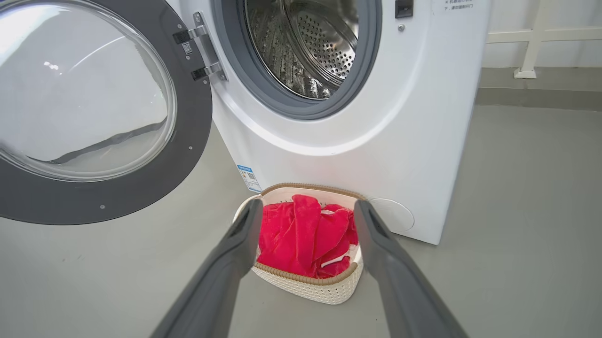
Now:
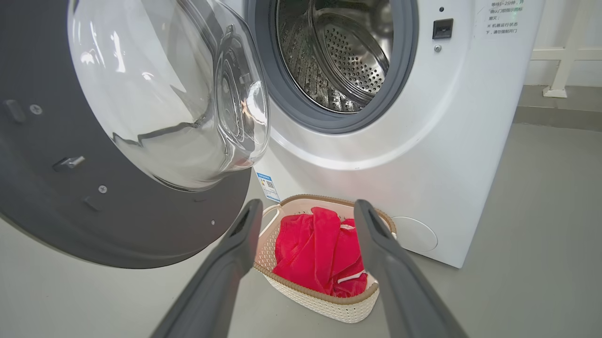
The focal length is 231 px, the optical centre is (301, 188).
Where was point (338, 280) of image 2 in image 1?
[322, 265]
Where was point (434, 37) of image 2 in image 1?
[397, 17]
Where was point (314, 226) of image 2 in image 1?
[295, 213]
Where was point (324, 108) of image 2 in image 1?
[300, 95]
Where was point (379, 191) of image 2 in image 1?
[356, 175]
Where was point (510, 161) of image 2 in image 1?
[483, 142]
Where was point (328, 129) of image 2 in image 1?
[304, 115]
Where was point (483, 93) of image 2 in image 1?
[445, 71]
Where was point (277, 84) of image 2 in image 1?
[251, 74]
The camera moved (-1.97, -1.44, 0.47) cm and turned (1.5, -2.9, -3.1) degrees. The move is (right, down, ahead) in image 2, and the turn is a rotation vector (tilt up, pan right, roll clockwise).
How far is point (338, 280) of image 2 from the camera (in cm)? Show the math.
Same point in image 1: (322, 265)
Lens distortion: small
Without the rotation = (322, 265) rotated by (-1.5, 2.9, 3.1) degrees = (330, 274)
Shift in x = 330 - 338 = -8 px, too small to triangulate
Depth by eye ≈ 50.8 cm
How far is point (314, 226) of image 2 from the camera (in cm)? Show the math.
Same point in image 1: (295, 213)
Lens distortion: small
Without the rotation = (295, 213) rotated by (-1.5, 2.9, 3.1) degrees = (305, 219)
Shift in x = 305 - 314 = -9 px, too small to triangulate
Depth by eye ≈ 49.2 cm
